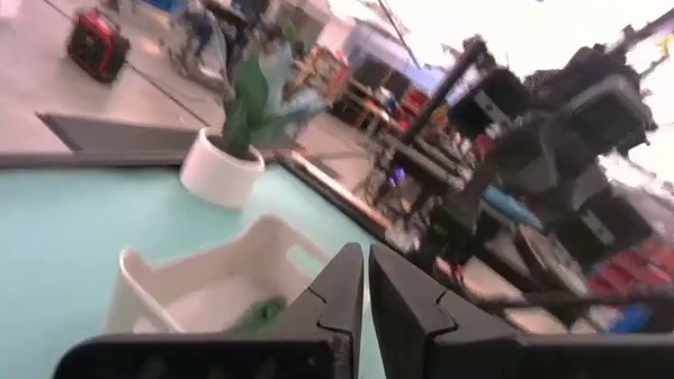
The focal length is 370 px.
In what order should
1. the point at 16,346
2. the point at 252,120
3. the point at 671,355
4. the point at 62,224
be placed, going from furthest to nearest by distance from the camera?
the point at 252,120 > the point at 62,224 > the point at 16,346 > the point at 671,355

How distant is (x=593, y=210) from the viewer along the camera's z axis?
310 mm

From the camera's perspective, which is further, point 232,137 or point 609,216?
point 232,137

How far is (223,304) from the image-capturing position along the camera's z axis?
0.37 meters

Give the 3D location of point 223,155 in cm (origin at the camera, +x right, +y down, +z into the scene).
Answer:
(-15.9, -4.7, 51.0)

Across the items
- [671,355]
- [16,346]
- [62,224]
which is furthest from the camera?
[62,224]

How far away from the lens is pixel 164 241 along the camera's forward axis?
418mm

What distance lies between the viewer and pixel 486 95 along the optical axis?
0.31 m

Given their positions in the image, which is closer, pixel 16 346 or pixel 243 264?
pixel 16 346

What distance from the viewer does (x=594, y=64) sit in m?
0.32

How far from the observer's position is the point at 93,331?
0.910ft

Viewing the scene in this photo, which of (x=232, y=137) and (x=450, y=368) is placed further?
(x=232, y=137)

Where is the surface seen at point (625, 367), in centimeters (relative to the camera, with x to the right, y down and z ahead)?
(2.9, 1.8, 3.6)

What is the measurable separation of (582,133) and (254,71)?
376mm

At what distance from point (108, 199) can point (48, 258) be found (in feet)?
0.42

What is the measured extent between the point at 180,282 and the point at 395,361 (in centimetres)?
29.4

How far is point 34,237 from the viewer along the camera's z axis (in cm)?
32.0

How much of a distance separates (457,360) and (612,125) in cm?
32.5

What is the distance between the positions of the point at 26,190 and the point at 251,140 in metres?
0.26

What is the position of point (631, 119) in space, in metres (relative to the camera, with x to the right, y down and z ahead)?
(0.231, -0.055, 0.285)

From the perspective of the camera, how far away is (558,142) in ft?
1.01

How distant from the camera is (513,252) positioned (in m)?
0.88

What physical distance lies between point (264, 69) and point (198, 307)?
1.014ft
